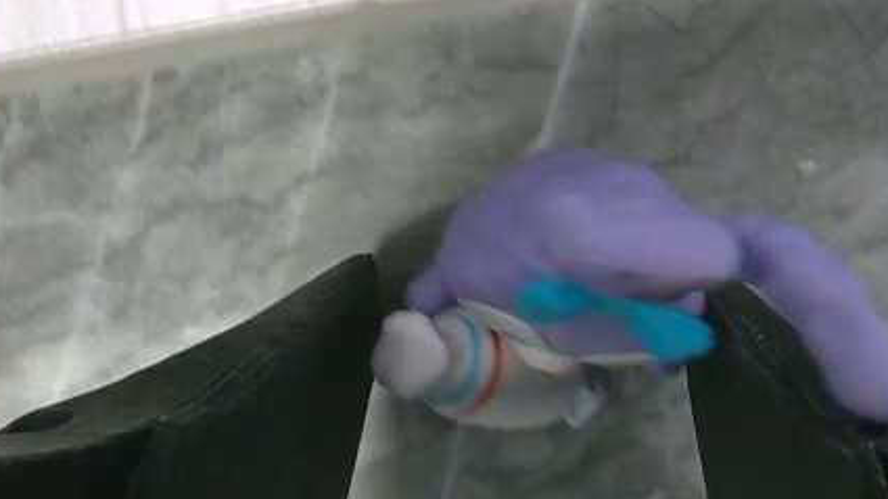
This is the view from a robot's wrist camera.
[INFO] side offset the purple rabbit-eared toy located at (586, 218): 0.01 m to the right
